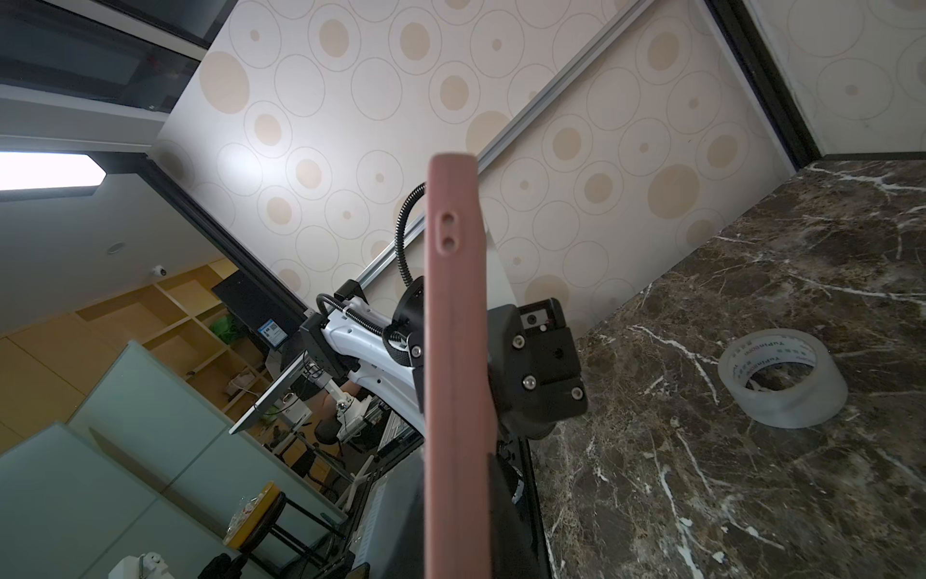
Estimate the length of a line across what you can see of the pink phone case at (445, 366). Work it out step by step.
Real span ≈ 1.3 cm
Edge pixels: (424, 366), (486, 366)
Span in the image = 486 − 424 = 62 px
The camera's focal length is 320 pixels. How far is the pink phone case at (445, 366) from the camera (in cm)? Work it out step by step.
Depth = focal length × real span / span in the image = 320 × 1.3 / 62 = 6.7 cm
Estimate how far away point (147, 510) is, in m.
2.250
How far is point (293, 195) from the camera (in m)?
0.725
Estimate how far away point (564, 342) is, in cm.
19.9
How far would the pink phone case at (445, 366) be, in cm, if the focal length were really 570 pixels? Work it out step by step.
Depth = focal length × real span / span in the image = 570 × 1.3 / 62 = 12.0 cm
